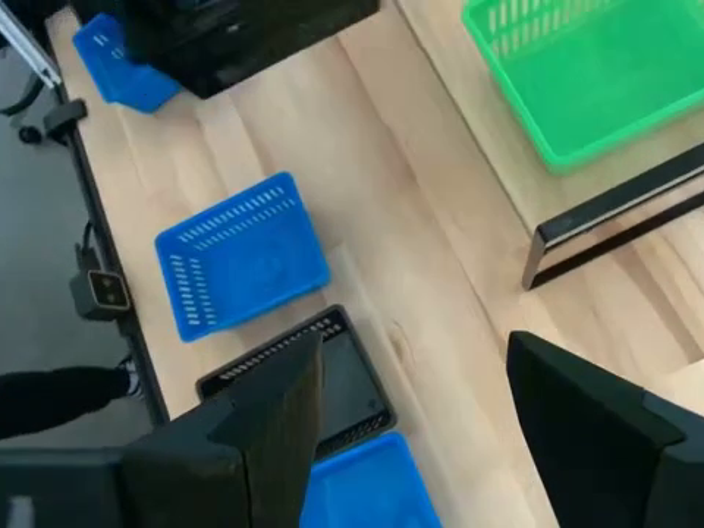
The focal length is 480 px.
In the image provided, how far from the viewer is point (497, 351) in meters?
0.422

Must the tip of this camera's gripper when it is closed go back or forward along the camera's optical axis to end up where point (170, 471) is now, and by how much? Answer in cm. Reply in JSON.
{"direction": "back", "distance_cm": 6.6}

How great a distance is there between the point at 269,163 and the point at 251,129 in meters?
0.050

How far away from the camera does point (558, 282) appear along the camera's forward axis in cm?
41.9

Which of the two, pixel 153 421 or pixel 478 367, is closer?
pixel 478 367

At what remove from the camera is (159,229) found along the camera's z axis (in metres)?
0.551

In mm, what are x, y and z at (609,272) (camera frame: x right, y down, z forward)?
(230, 7, 407)

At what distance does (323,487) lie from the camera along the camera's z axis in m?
0.438

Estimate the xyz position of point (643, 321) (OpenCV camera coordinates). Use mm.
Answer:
(251, 50, 391)

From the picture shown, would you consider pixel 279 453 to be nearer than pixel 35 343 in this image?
Yes

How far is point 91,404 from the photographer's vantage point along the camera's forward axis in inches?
47.86

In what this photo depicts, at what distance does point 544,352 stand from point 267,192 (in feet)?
1.356

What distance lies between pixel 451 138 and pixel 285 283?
22.4cm

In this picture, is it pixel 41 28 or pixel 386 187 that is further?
pixel 41 28

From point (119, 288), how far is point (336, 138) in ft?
0.946

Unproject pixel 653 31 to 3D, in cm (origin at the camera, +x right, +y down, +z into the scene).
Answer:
(28.7, -22.1, 43.1)

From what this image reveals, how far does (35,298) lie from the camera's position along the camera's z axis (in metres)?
1.693

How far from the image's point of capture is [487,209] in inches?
17.71

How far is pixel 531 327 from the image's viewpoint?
0.417 metres

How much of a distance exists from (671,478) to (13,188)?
2243 mm

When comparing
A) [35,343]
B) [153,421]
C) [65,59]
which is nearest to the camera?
[153,421]

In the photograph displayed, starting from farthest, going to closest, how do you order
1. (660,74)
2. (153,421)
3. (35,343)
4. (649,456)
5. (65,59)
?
(35,343) > (65,59) > (153,421) > (660,74) > (649,456)

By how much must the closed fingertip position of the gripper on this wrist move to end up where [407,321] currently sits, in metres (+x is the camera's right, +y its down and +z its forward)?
(0.036, 0.036, 0.343)

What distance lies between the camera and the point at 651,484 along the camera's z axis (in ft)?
0.191

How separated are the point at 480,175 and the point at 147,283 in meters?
0.379

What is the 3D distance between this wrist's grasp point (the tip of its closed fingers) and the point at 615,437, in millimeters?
48

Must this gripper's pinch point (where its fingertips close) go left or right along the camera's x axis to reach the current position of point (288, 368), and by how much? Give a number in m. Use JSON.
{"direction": "left", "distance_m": 0.028}
